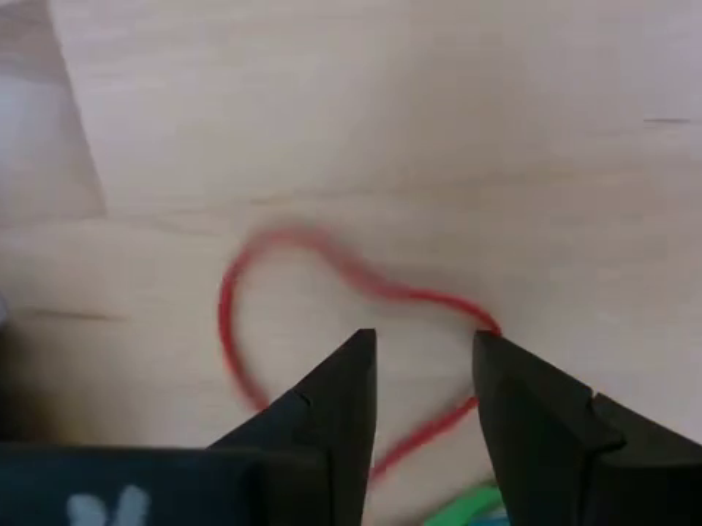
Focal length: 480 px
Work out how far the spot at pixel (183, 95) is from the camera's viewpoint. 4.1 inches
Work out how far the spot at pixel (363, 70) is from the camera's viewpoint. 3.9 inches
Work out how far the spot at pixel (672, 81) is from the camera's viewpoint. 3.6 inches
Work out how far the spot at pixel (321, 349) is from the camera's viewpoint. 4.6 inches
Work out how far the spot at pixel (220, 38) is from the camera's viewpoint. 3.9 inches
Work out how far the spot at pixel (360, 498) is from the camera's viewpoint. 3.3 inches
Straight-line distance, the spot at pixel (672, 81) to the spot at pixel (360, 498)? 4.0 inches
